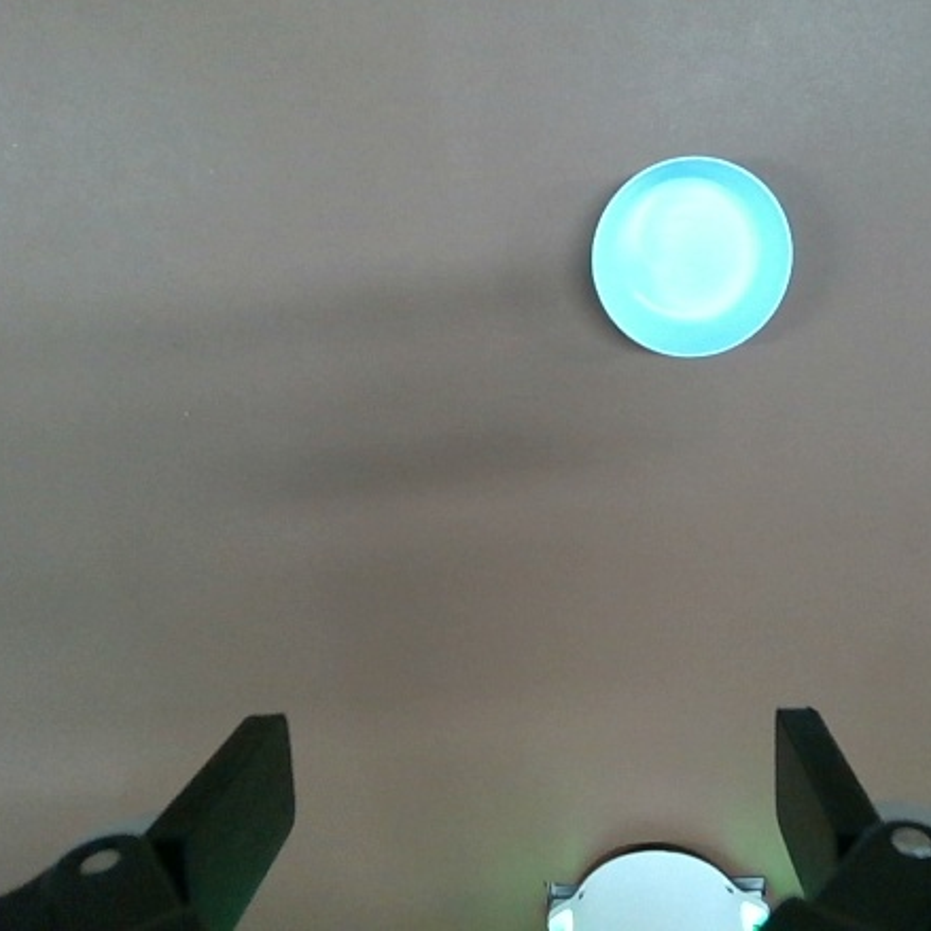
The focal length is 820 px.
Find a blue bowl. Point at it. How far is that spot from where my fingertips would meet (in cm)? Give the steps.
Where the fingertips would meet: pixel (534, 724), depth ≈ 16.4 cm
Blue bowl: pixel (694, 232), depth ≈ 52.7 cm
Forward = object depth − fingertip depth = 52.7 − 16.4 = 36.3 cm
Right of the fingertips ≈ 7.9 cm
Down from the fingertips ≈ -18.4 cm
Distance = √(forward² + right² + down²) = √(36.3² + 7.9² + (-18.4)²) = 41.5 cm
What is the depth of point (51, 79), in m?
0.521
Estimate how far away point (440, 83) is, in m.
0.509
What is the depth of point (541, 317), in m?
0.554
